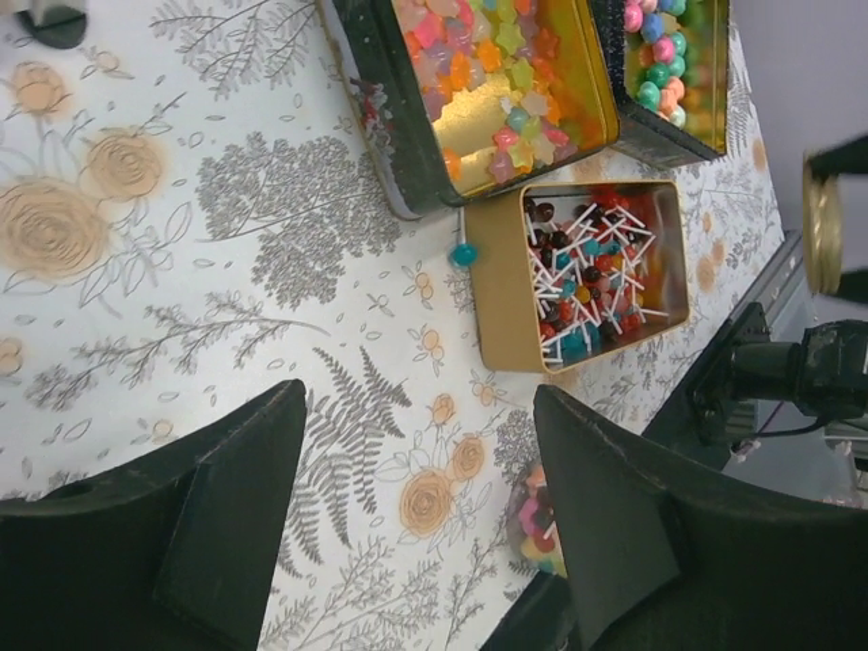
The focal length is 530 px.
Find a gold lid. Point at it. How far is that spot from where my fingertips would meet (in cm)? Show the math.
Where the fingertips would meet: at (418, 395), depth ~ 14.9 cm
Gold lid: at (821, 204), depth ~ 26.9 cm
Forward = object depth - fingertip depth = 26.9 - 14.9 = 12.0 cm
Right of the fingertips ~ 20.5 cm
Down from the fingertips ~ -8.3 cm
Straight-line distance = sqrt(forward**2 + right**2 + down**2) = sqrt(12.0**2 + 20.5**2 + (-8.3)**2) = 25.2 cm
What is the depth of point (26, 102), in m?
0.205
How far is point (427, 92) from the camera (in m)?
0.310
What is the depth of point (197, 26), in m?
0.244
